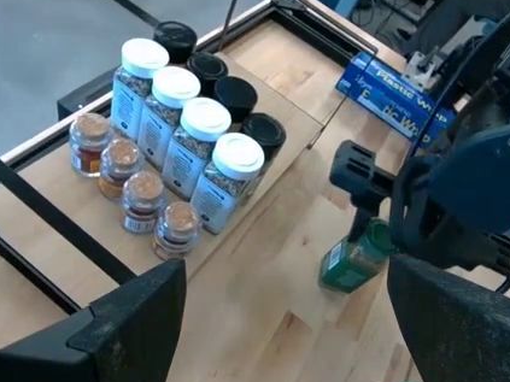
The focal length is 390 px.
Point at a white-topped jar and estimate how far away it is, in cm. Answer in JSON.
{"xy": [144, 54], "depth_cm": 37.6}
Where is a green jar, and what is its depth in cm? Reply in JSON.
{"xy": [353, 263], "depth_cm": 42.0}
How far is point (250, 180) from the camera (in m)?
0.354
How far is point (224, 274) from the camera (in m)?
0.448
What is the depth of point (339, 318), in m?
0.462
